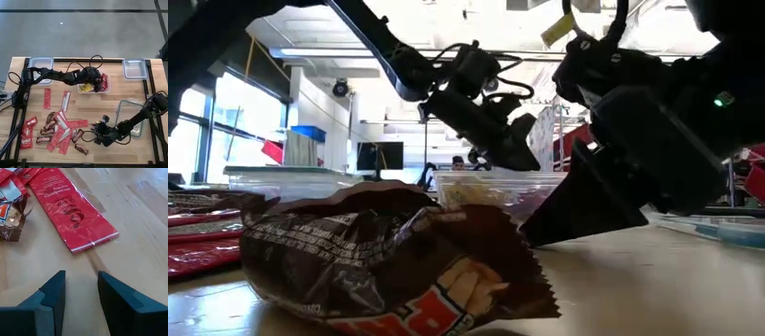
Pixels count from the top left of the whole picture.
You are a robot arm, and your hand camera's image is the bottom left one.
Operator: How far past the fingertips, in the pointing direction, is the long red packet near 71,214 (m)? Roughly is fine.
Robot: Around 0.05 m to go.
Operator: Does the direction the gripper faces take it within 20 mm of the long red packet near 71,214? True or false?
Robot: false
